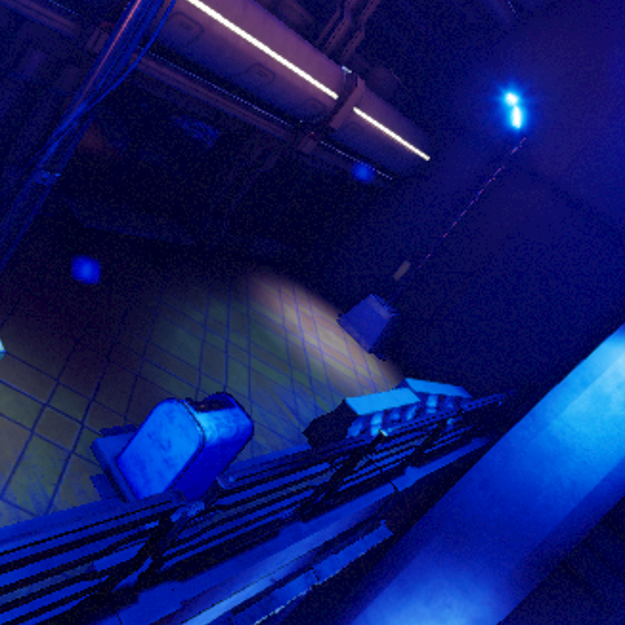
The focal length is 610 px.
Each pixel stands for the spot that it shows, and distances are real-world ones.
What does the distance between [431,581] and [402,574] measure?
0.42 metres

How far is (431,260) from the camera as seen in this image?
15.1 metres

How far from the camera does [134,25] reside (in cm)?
263

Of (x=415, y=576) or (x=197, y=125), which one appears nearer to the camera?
(x=415, y=576)

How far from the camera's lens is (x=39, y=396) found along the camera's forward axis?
21.2 feet

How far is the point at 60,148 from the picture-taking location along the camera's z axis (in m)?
2.84

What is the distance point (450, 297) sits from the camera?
585 inches

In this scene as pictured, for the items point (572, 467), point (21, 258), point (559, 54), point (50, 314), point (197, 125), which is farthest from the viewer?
point (559, 54)

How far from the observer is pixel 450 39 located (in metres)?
14.2

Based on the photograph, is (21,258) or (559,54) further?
(559,54)

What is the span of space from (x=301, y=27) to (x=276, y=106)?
1567 mm

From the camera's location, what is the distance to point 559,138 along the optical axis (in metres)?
13.7

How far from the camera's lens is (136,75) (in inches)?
346

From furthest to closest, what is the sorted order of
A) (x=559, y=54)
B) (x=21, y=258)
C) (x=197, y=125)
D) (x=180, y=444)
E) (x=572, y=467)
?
(x=559, y=54)
(x=197, y=125)
(x=572, y=467)
(x=21, y=258)
(x=180, y=444)

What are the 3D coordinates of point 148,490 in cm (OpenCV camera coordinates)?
(-162, 166, 612)

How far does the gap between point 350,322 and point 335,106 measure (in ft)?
17.9

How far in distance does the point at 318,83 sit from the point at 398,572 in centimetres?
776

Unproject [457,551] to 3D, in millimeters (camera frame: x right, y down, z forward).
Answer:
(1956, 3230, 9551)

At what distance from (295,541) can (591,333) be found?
35.6 ft

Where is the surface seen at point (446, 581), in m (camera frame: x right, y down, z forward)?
(1.78, 3.63, 9.53)

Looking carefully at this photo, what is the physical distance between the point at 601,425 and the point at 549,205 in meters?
5.88

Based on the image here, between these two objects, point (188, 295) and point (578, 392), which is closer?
point (578, 392)

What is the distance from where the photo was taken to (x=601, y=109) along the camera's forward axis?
13287 millimetres
